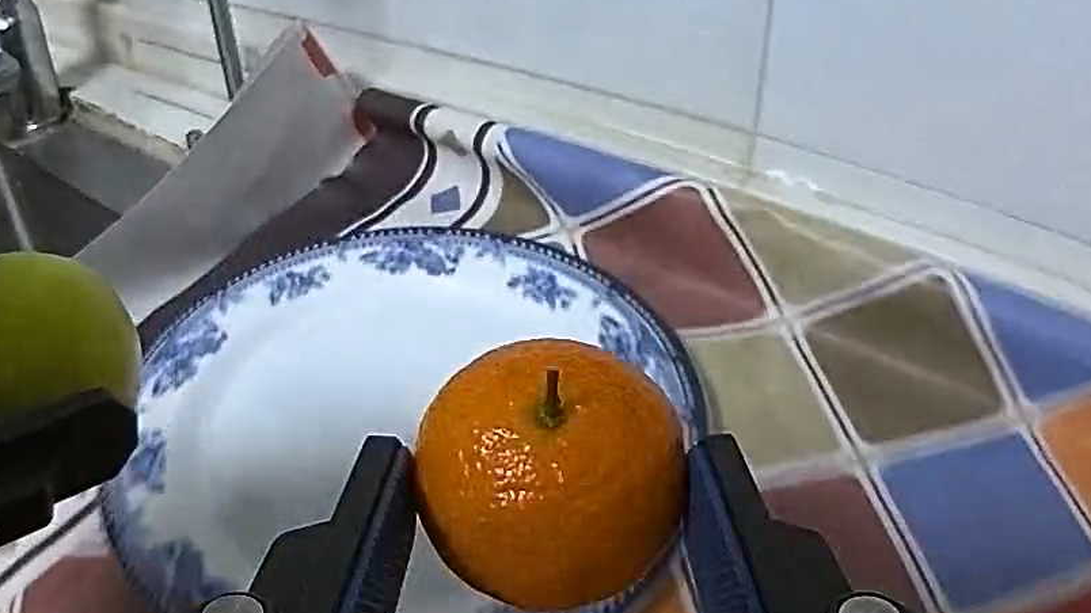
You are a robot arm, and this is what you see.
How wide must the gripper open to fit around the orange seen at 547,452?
Around 36 mm.

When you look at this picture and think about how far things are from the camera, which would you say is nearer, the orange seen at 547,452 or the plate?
The orange.

